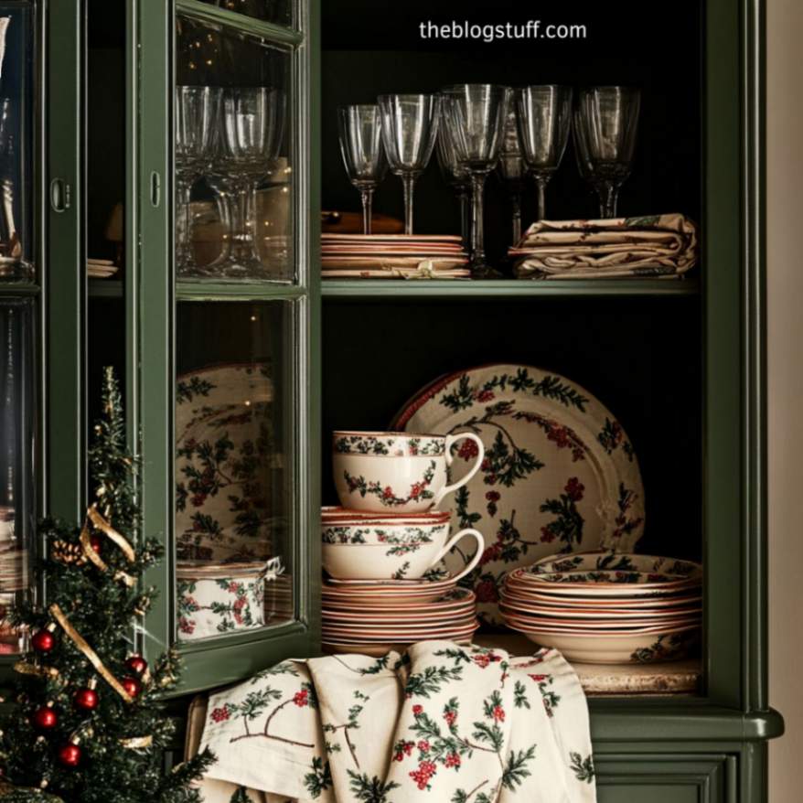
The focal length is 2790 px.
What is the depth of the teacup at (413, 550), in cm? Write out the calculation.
Edges: (321, 543), (485, 547)
Actual size ≈ 18.5 cm
Size in pixels = √((485 − 321)² + (547 − 543)²) = 164 px
Distance = focal length × actual size / size in pixels = 2790 × 18.5 / 164 = 314.7 cm
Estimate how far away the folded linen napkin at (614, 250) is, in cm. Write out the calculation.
Edges: (509, 250), (697, 248)
Actual size ≈ 21.2 cm
Size in pixels = √((697 − 509)² + (250 − 248)²) = 188 px
Distance = focal length × actual size / size in pixels = 2790 × 21.2 / 188 = 314.6 cm
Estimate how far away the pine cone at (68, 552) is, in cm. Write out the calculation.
Edges: (50, 550), (87, 559)
Actual size ≈ 3.8 cm
Size in pixels = √((87 − 50)² + (559 − 550)²) = 38 px
Distance = focal length × actual size / size in pixels = 2790 × 3.8 / 38 = 279.0 cm
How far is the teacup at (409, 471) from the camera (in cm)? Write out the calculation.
Edges: (332, 464), (481, 466)
Actual size ≈ 16.9 cm
Size in pixels = √((481 − 332)² + (466 − 464)²) = 149 px
Distance = focal length × actual size / size in pixels = 2790 × 16.9 / 149 = 316.4 cm
